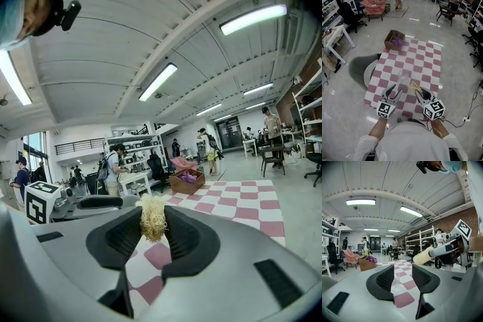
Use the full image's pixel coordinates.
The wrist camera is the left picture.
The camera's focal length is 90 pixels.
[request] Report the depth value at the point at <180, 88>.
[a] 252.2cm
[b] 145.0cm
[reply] [a] 252.2cm
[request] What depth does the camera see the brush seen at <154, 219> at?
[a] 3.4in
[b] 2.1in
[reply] [a] 3.4in
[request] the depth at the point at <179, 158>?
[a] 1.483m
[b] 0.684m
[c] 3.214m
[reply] [c] 3.214m
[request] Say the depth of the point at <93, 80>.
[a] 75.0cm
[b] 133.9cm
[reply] [b] 133.9cm
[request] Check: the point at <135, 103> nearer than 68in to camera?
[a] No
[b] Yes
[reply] [a] No
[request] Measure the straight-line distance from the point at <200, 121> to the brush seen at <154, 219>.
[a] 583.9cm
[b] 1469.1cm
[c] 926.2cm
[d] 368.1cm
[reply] [a] 583.9cm
